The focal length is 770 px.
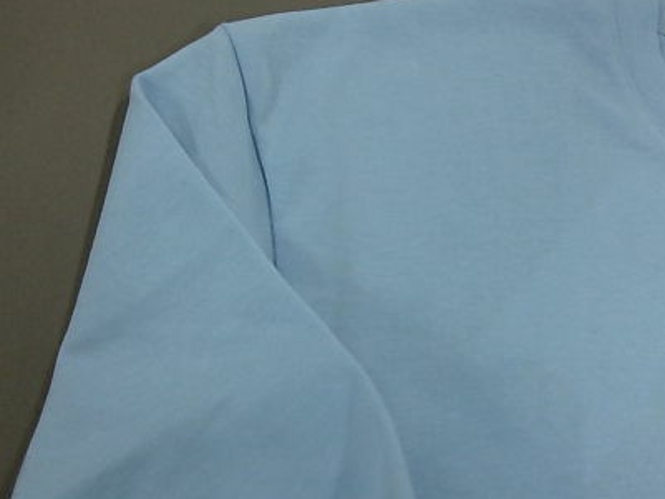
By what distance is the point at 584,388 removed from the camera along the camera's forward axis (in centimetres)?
23.2

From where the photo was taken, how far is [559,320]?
0.239 meters

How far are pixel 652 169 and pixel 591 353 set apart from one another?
2.86 inches

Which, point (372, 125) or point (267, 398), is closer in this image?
point (267, 398)

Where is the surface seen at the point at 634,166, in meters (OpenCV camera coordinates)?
(0.104, -0.029, 0.263)

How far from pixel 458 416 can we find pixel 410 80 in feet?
0.370

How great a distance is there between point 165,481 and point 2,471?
42mm

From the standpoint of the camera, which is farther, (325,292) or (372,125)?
(372,125)

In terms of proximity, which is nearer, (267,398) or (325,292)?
(267,398)

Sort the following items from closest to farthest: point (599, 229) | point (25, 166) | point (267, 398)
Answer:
point (267, 398) < point (25, 166) < point (599, 229)

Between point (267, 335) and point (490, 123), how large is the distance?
10.8cm

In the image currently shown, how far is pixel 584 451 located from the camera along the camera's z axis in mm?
226

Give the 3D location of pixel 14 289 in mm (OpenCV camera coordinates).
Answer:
(-88, 11, 217)

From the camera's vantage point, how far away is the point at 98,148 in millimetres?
235

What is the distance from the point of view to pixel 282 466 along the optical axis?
0.664 feet

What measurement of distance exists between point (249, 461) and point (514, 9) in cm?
18.4

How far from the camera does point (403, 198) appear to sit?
9.65 inches

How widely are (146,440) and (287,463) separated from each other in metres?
0.037

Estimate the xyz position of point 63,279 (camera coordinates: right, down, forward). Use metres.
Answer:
(-0.076, 0.008, 0.220)

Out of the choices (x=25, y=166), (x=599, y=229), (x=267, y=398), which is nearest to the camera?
(x=267, y=398)

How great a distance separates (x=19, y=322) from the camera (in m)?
0.214

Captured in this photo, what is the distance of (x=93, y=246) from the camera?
0.730ft

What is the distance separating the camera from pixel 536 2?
281 mm
